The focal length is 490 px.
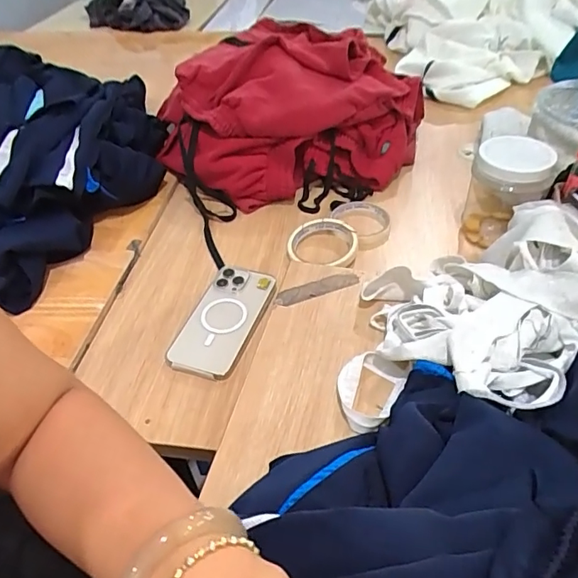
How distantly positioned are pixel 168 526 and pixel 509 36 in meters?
1.186

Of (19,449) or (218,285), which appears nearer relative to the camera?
(19,449)

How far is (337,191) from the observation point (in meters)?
0.779

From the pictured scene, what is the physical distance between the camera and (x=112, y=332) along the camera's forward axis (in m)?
0.584

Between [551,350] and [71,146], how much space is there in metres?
0.618

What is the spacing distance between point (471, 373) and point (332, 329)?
15.3 centimetres

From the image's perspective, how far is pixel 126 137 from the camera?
75.1 centimetres

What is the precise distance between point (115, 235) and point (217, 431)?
36.2cm

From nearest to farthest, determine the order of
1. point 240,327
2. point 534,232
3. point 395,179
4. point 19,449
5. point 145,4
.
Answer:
point 19,449 < point 534,232 < point 240,327 < point 395,179 < point 145,4

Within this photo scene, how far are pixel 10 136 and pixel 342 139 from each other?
472 millimetres

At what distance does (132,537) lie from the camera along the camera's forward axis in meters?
0.234

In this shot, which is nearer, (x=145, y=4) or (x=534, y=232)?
(x=534, y=232)

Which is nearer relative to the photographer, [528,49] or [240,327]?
[240,327]

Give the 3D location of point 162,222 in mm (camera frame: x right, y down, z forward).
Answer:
(-187, -99, 730)

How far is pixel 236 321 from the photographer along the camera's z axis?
58.6 cm

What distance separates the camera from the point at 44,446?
0.289 m

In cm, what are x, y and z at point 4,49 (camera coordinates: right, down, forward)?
(-66.4, -55.7, 115.2)

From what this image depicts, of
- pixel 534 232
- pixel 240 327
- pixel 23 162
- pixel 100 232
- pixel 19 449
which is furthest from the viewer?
pixel 100 232

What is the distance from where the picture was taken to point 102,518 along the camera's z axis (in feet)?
0.837

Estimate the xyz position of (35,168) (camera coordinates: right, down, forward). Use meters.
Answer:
(-0.332, -0.158, 0.647)

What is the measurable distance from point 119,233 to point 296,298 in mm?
311

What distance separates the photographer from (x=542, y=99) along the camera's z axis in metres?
0.685

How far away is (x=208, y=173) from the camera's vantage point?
0.755 metres
